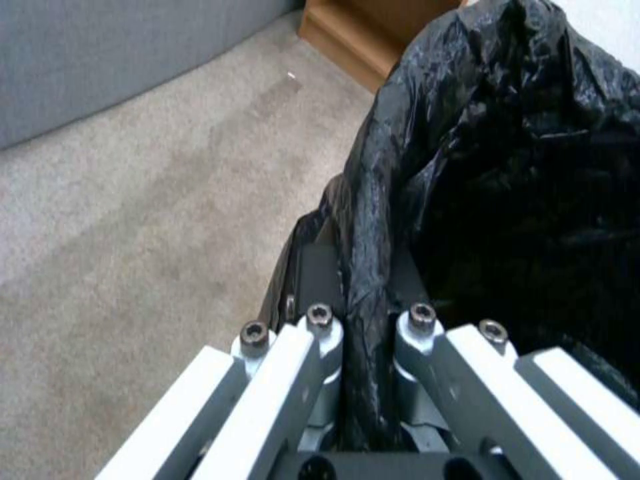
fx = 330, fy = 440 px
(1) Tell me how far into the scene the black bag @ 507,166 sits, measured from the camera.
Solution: Roughly 17.8 centimeters.
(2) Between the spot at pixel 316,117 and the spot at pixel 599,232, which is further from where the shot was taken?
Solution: The spot at pixel 316,117.
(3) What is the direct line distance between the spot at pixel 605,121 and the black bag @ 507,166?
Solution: Roughly 4.5 centimeters.
